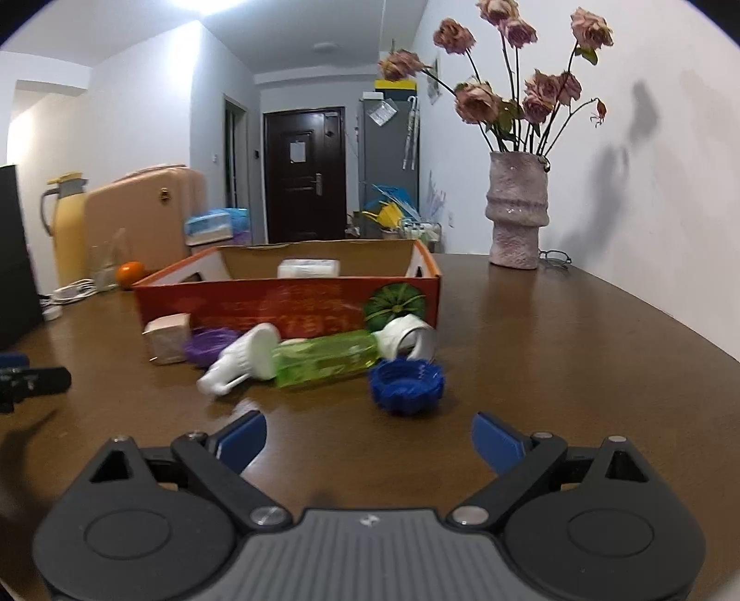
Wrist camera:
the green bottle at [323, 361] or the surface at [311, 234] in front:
The green bottle at [323, 361].
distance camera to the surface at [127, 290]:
572 mm.
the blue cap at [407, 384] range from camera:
240 mm.
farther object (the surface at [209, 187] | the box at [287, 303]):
The surface at [209, 187].
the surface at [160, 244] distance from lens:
612 mm.
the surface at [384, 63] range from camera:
447 mm.
